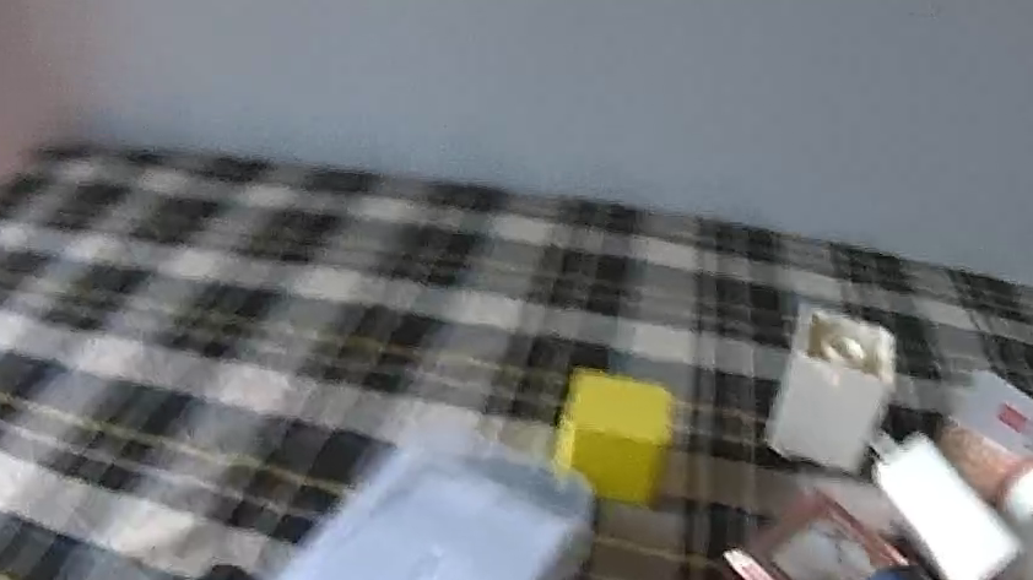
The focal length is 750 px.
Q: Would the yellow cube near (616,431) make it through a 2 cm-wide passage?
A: no
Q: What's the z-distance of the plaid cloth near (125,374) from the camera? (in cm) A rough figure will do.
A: 24 cm
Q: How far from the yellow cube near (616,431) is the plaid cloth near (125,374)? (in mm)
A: 180 mm
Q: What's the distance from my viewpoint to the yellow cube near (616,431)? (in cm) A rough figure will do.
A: 21 cm
